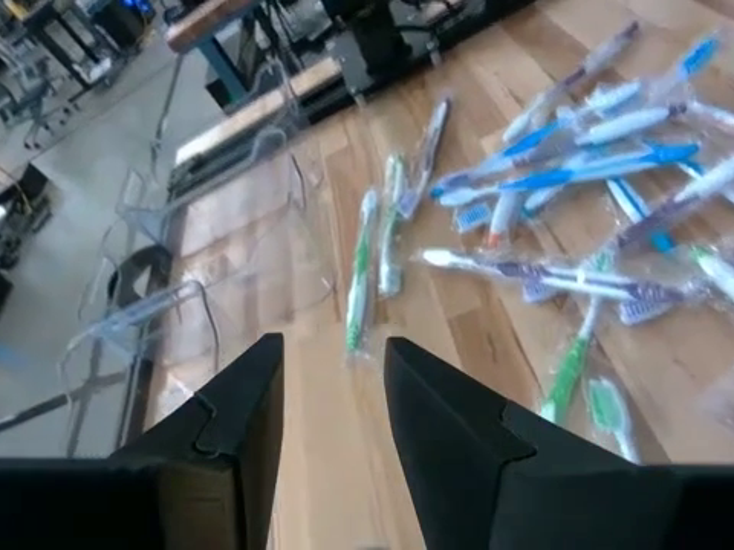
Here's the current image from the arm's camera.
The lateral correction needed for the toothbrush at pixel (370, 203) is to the right.
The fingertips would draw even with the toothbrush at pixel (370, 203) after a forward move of 408 millimeters.
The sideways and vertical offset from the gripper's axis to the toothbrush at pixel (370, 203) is 64 millimeters right and 45 millimeters down.
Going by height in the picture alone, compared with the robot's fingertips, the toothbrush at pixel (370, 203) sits higher.
